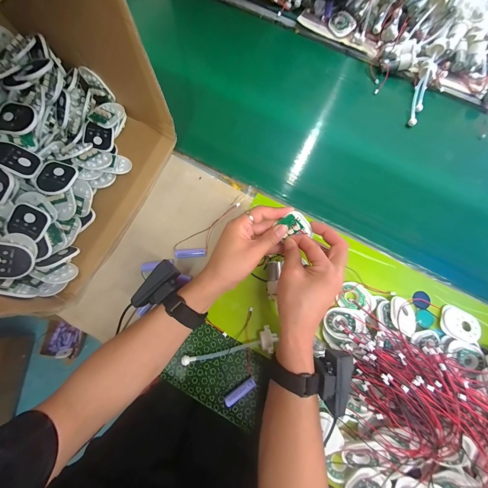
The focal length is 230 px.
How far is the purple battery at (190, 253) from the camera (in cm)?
38.7
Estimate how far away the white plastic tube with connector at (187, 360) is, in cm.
34.8
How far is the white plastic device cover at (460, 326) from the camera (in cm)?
35.9
